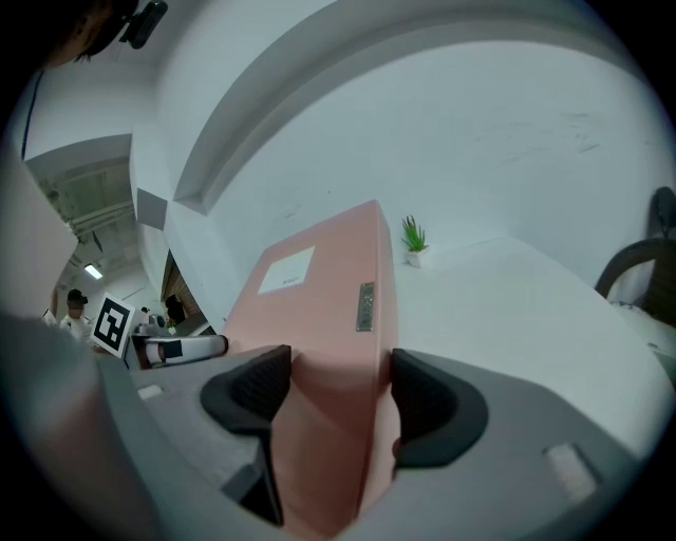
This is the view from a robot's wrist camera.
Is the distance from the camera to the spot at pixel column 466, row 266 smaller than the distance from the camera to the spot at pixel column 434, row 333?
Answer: No.
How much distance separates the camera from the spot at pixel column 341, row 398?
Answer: Its depth is about 6.9 cm.
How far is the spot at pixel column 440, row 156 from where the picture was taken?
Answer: Roughly 31.2 cm.
